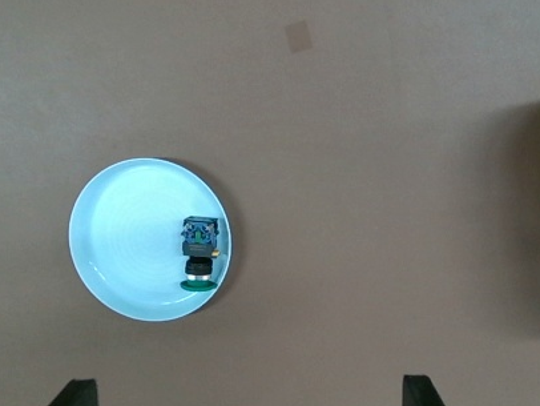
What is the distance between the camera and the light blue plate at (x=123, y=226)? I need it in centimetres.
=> 59.1 cm
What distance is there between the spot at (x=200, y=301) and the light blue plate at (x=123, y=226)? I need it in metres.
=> 0.122 m
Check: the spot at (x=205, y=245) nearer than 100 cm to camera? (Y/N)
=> Y
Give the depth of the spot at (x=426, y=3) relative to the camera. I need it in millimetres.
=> 517 mm
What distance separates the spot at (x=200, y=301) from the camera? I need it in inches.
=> 22.6 in
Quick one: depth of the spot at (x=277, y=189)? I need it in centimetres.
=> 56.6 cm
